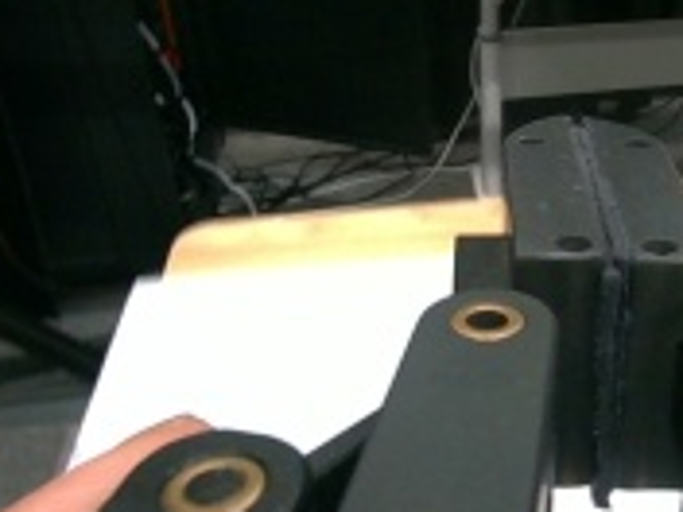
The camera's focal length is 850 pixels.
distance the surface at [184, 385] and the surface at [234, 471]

13.4 inches

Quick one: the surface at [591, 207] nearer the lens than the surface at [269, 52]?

Yes

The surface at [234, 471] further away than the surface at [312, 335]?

No

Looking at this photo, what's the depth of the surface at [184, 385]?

15.6 inches

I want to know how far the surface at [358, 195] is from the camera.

81.0 inches

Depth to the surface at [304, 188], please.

83.3 inches

